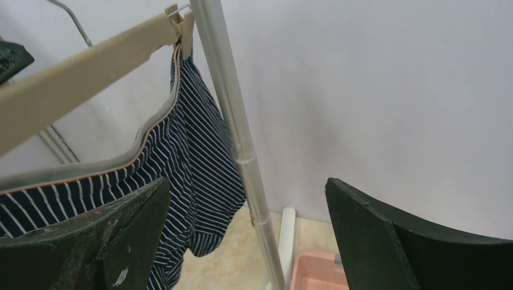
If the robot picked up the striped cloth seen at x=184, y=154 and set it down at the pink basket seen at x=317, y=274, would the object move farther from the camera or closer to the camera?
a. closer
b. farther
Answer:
b
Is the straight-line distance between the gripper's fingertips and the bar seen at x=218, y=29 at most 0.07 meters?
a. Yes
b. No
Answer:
b
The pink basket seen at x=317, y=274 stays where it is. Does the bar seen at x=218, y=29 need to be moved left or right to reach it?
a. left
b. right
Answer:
b
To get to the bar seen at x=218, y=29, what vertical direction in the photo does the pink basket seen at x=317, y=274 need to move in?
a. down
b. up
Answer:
b
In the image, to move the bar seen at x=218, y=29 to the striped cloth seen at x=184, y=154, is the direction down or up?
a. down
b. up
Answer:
a
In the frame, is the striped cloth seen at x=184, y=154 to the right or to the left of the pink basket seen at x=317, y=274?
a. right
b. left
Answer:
b
